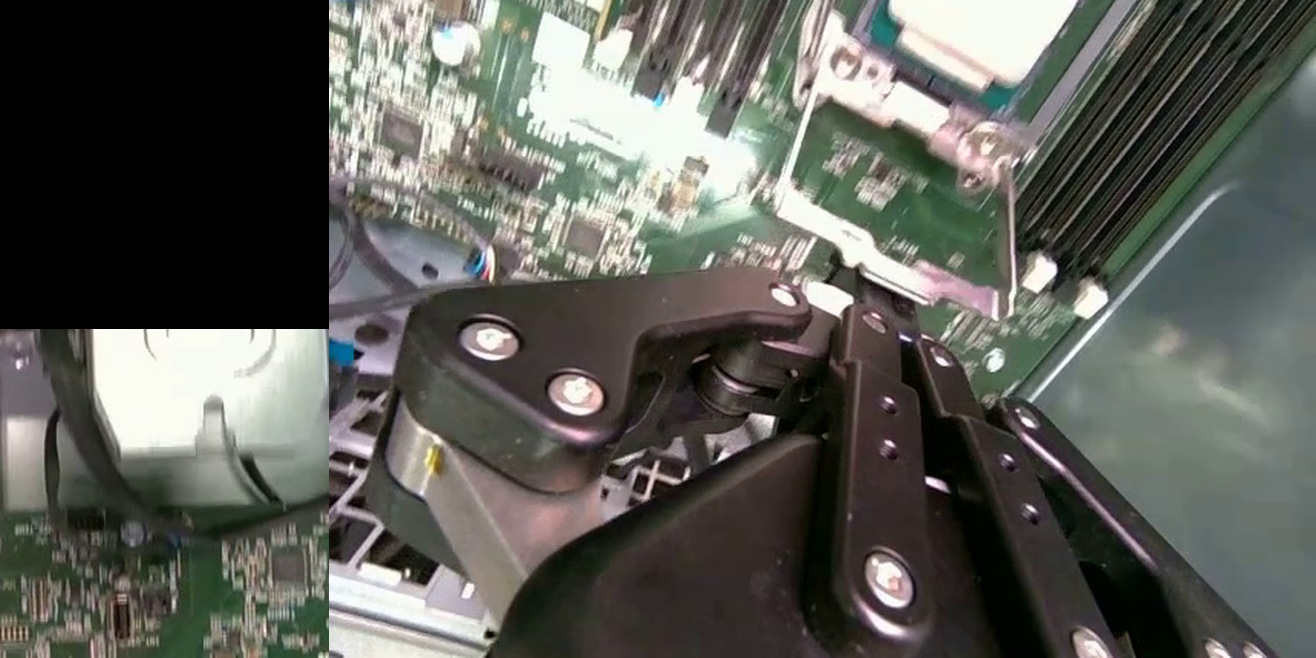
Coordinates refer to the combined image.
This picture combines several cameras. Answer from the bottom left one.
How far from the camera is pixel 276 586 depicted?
216mm

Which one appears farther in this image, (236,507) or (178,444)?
(236,507)

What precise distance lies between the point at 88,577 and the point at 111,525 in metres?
0.019

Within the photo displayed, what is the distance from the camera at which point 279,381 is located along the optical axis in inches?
5.19

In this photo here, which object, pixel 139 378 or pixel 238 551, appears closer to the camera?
pixel 139 378

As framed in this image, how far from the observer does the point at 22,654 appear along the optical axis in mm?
200

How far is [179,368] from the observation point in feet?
0.422

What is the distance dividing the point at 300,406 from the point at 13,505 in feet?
0.389

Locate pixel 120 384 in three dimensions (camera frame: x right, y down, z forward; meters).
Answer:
(-0.009, -0.022, 0.126)

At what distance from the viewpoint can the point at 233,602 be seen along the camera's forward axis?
0.213 metres

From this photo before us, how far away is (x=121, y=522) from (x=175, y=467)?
33mm

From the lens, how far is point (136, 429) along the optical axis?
0.415ft

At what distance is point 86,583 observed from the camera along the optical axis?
0.672 ft

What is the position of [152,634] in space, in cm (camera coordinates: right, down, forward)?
(-0.4, 4.8, 20.8)

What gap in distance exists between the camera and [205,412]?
0.130 meters

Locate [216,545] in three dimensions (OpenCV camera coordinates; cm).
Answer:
(1.7, 1.8, 21.3)

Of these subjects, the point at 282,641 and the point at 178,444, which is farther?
the point at 282,641

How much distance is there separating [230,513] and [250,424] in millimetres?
86

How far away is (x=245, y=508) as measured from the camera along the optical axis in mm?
214
